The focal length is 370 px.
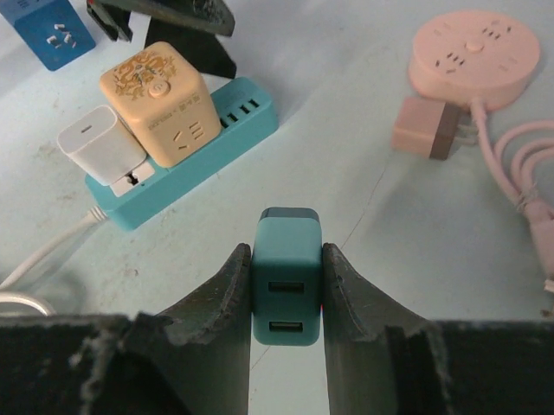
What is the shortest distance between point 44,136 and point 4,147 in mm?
40

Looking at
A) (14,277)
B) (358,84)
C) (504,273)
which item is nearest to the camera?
(504,273)

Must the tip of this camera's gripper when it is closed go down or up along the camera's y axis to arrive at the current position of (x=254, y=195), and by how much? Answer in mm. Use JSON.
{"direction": "up", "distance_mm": 27}

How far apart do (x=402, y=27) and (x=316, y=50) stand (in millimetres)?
93

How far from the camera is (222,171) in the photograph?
313 mm

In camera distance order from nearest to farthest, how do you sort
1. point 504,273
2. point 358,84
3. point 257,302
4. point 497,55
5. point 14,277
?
point 257,302 < point 504,273 < point 14,277 < point 497,55 < point 358,84

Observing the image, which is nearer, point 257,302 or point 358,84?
point 257,302

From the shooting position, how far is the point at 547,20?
0.351 metres

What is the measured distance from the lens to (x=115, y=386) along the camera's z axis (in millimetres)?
39

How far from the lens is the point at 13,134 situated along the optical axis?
0.375 metres

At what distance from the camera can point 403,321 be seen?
73mm

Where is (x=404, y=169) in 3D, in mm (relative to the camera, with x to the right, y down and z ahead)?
(100, -29, 288)

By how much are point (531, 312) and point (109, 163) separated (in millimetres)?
297

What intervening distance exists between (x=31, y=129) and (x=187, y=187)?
196 millimetres

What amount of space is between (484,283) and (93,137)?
27.9 cm

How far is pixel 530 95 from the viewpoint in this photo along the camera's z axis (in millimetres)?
307

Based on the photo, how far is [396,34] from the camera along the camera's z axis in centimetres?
37.1

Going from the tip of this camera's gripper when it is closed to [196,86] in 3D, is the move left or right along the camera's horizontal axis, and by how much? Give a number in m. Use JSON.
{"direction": "left", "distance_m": 0.057}

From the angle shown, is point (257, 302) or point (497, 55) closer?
point (257, 302)

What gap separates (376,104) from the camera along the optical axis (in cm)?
32.7

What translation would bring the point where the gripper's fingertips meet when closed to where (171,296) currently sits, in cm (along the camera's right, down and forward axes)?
(-7.8, 4.4, 11.4)

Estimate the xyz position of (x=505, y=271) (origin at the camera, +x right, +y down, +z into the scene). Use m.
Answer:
(0.150, 0.042, 0.237)

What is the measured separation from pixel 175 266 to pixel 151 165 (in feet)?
0.258

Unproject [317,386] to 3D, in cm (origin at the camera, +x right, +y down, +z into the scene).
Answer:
(2.4, 10.7, 22.1)

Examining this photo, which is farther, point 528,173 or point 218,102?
point 218,102

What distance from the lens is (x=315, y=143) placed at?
314 millimetres

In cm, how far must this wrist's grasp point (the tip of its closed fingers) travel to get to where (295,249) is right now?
1.6
